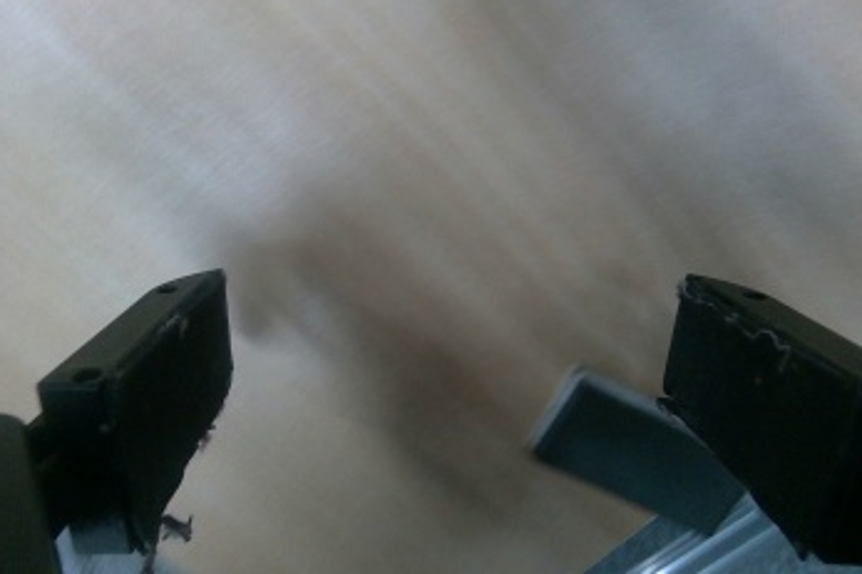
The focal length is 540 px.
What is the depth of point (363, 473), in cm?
12.3
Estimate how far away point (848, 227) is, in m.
0.105
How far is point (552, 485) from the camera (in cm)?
12.2
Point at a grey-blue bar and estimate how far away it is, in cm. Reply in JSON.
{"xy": [627, 446], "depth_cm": 11.8}
